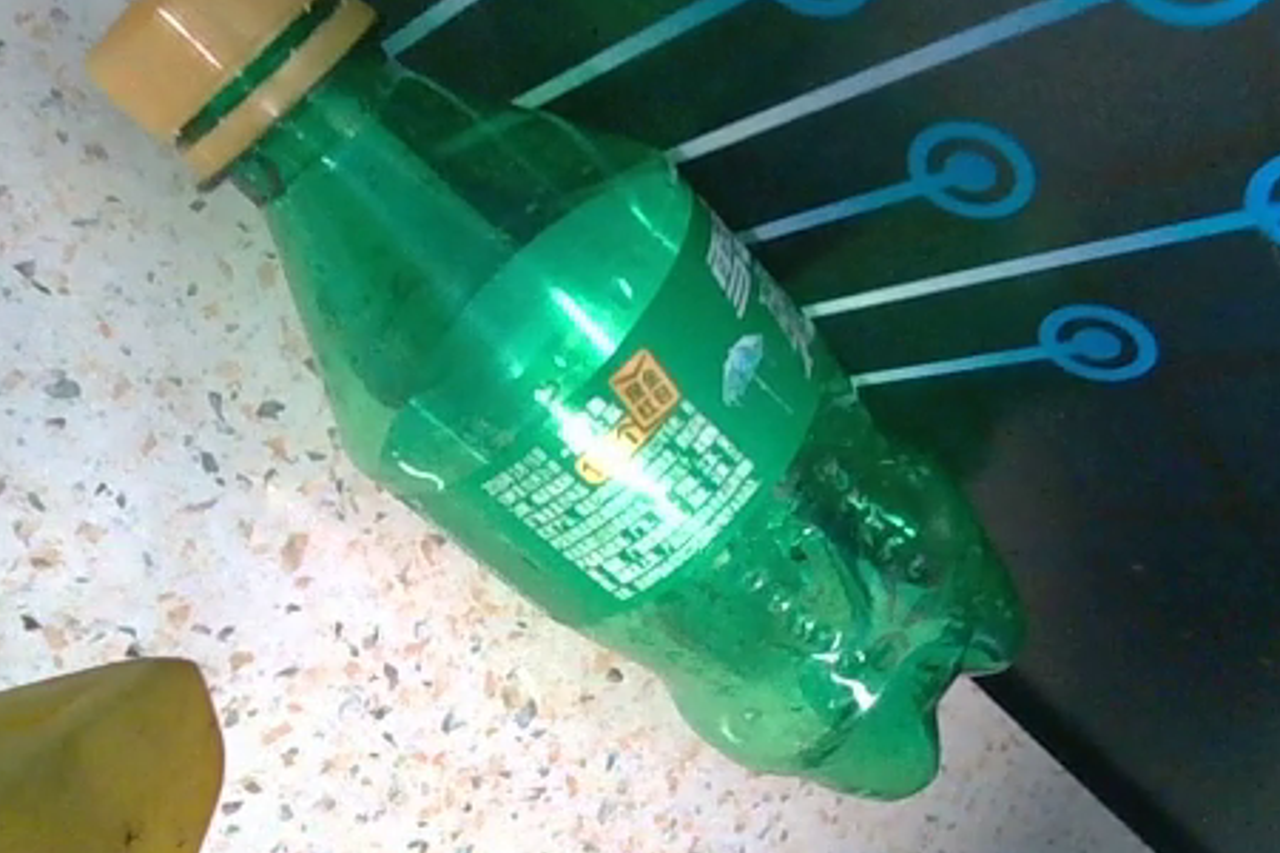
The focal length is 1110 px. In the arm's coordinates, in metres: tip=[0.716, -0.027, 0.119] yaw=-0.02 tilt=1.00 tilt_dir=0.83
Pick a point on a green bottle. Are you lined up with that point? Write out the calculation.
Green bottle: at (635, 410)
Going straight down, the gripper lands at: (282, 653)
Error right in the image ≈ 0.017 m
Error up in the image ≈ 0.032 m
Image right, in the arm's axes = (cos(yaw), sin(yaw)) = (cos(-0.02), sin(-0.02)) = (1.000, -0.020)
Image up, in the arm's axes = (-sin(yaw), cos(yaw)) = (0.020, 1.000)
Move = error right · image right + error up · image up = 0.017 · (1.000, -0.020) + 0.032 · (0.020, 1.000) = (0.018, 0.032) m
Target = tip + move = (0.716, -0.027) + (0.018, 0.032) = (0.734, 0.005) m
Length of the move = √(0.018² + 0.032²) = 0.037 m
Lined up (within 0.02 m)? 0.037 ≥ 0.02, so no
